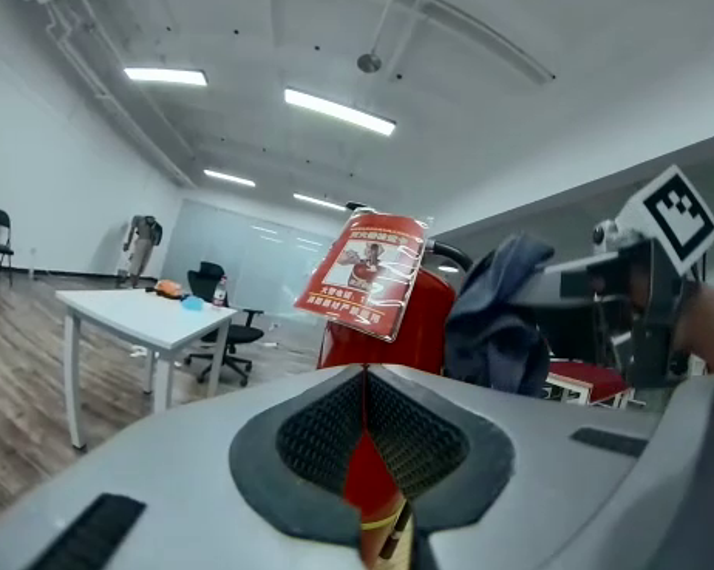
<question>Compared with the surface at [391, 48], is the surface at [402, 288] farther from the camera?</question>
<answer>No.</answer>
<question>Hey, which is nearer the camera, the surface at [167, 221] or the surface at [278, 73]?</question>
<answer>surface at [278, 73]</answer>
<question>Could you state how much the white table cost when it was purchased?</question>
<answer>The price of the table cannot be determined from the photograph.</answer>
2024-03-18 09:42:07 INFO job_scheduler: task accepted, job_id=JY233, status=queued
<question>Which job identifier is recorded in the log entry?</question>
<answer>The recorded job identifier is JY233.</answer>
<question>The surface at [246, 288] nearer to the lens than the extinguisher located at [385, 318]?</question>
<answer>No.</answer>
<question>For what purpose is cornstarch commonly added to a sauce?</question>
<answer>Cornstarch is commonly added to thicken a sauce.</answer>
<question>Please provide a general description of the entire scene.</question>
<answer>The photograph shows an indoor room with a wood-look floor, pale walls and bright ceiling lights, viewed from behind a gripper. A red cylinder bearing a printed tag stands directly ahead, with a dark bluish cloth beside it. A white table holding a few small items and a black office chair are visible to the left.</answer>
<question>Compare the depth of the surface at [333, 170] and the surface at [472, 108]. Which is farther?</question>
<answer>surface at [333, 170]</answer>
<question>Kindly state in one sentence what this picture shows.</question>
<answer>The picture shows a gripper's view of a red object with a printed tag in a room furnished with a white table and black chairs.</answer>
